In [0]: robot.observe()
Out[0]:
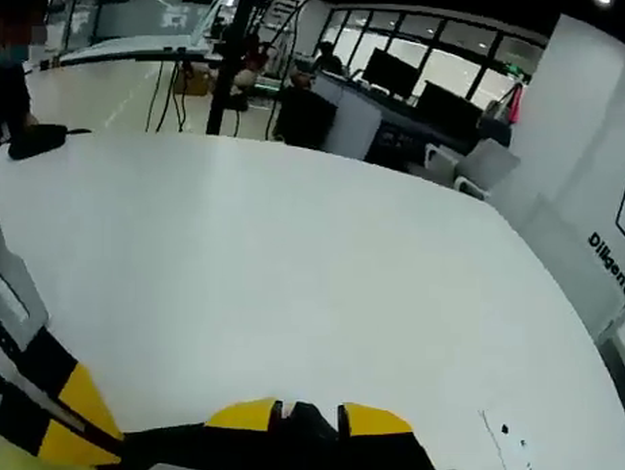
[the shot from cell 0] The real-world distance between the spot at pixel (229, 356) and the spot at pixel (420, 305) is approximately 19.0 cm.
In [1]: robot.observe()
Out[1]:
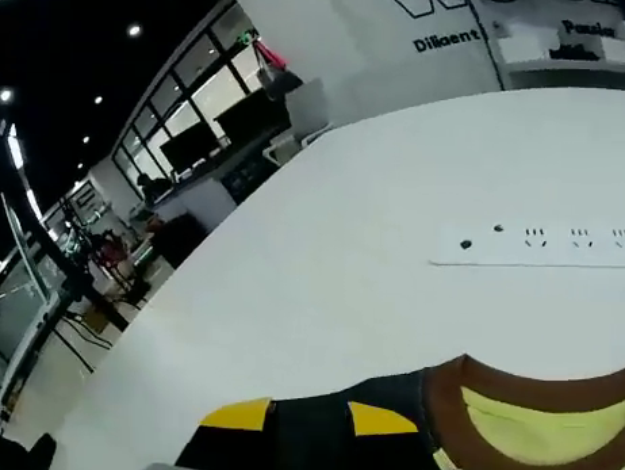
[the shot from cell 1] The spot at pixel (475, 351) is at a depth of 13.6 cm.
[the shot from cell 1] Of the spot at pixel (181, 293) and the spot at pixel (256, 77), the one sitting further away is the spot at pixel (256, 77).
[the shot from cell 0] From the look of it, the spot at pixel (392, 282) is 27.6 cm from the camera.
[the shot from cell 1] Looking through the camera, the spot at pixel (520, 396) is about 9.7 cm away.
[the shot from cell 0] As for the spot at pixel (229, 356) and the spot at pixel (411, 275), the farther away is the spot at pixel (411, 275).
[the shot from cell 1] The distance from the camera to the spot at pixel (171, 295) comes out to 41.2 cm.
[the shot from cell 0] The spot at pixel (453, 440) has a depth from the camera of 15.5 cm.
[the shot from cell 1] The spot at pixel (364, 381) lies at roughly 14.9 cm from the camera.
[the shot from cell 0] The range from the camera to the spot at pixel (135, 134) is 34.5 cm.
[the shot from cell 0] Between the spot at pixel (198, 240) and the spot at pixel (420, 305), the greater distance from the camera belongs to the spot at pixel (420, 305).
